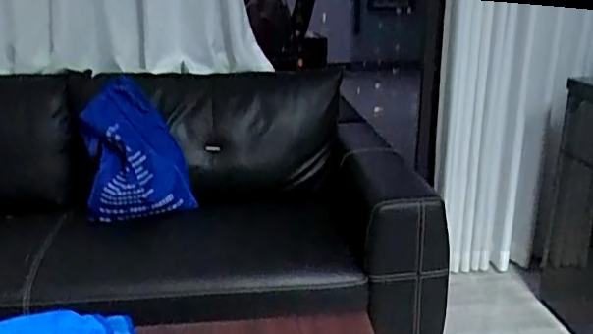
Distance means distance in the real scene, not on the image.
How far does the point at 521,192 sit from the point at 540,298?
46.1cm

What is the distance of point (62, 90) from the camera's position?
5.704ft

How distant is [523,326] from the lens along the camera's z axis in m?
1.942

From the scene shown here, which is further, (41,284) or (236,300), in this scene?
(41,284)

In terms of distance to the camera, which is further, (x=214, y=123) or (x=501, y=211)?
(x=501, y=211)

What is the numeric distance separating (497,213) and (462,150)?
11.69 inches

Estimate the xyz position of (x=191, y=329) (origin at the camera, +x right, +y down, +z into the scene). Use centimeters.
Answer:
(-10.0, 15.6, 54.8)

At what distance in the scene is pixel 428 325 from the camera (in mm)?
1512

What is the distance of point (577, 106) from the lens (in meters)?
2.079

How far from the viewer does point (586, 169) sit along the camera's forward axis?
2168 millimetres

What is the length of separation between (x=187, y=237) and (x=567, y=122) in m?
1.434

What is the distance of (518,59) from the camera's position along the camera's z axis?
239.3 centimetres

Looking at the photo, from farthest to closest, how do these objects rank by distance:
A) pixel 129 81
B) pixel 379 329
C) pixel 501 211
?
pixel 501 211 > pixel 129 81 > pixel 379 329

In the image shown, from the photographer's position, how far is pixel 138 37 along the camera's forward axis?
171.4cm

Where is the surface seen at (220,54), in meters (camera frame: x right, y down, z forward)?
(-0.243, -0.358, 1.818)

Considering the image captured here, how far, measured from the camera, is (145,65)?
5.820 feet

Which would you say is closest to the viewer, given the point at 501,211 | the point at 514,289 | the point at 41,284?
the point at 41,284

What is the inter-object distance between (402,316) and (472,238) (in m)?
0.910

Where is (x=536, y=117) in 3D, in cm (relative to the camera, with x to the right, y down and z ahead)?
(102.7, -21.2, 244.2)

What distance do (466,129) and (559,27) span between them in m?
0.562

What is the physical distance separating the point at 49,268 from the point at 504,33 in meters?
2.012

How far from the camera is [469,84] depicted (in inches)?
94.42

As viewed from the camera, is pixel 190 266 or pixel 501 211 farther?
pixel 501 211
